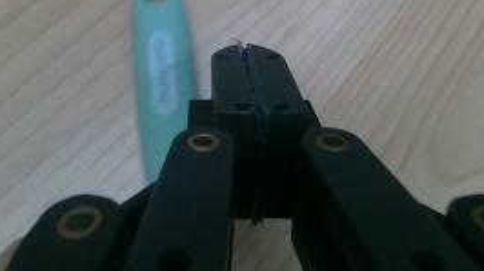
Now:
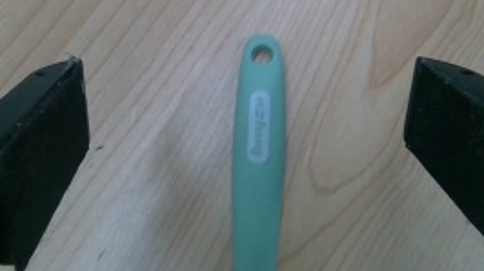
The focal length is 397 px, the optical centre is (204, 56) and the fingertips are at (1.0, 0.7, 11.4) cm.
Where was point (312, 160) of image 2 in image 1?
[434, 140]
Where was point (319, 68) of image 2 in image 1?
[452, 37]
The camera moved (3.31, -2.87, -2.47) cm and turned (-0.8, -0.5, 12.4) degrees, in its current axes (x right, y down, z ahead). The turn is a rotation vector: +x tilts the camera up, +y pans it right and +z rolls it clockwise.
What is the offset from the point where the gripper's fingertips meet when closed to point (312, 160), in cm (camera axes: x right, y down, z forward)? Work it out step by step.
Same point in image 1: (434, 140)
Lens distortion: small
Corrected for the turn = (434, 140) rotated by (0.8, 0.5, -12.4) degrees = (450, 83)
Parallax in x = 450 - 312 = 138 px
Pixels from centre = 450 - 204 = 246 px
Depth = (focal length · move right - pixels from centre · move ahead) / parallax = (397 · 3.31 - 246 · (-2.47)) / 138 = (1314.07 - (-607.62)) / 138 = 1921.69 / 138 = 13.9 cm
Right of the camera = (x - centre x) · depth / focal length = (312 - 204) · 13.9 / 397 = 3.8 cm
Down from the camera = (y - centre y) · depth / focal length = (160 - 56) · 13.9 / 397 = 3.6 cm
From the fingertips = (right, down, depth) - fingertips = (3.8, 3.6, 13.9) - (1.0, 0.7, 11.4) = (2.8, 2.9, 2.5) cm
If I closed now, would that point be between the fingertips? no
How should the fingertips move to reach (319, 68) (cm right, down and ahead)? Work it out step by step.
Same point in image 1: (452, 37)
Lens distortion: small
Corrected for the turn = (452, 37) rotated by (0.8, 0.5, -12.4) degrees = (447, -22)
Parallax in x = 447 - 319 = 128 px
Pixels from centre = 447 - 204 = 243 px
Depth = (focal length · move right - pixels from centre · move ahead) / parallax = (397 · 3.31 - 243 · (-2.47)) / 128 = (1314.07 - (-600.21)) / 128 = 1914.28 / 128 = 15.0 cm
Right of the camera = (x - centre x) · depth / focal length = (319 - 204) · 15.0 / 397 = 4.3 cm
Down from the camera = (y - centre y) · depth / focal length = (68 - 56) · 15.0 / 397 = 0.5 cm
From the fingertips = (right, down, depth) - fingertips = (4.3, 0.5, 15.0) - (1.0, 0.7, 11.4) = (3.3, -0.2, 3.6) cm
If I closed now, would that point be between the fingertips? no
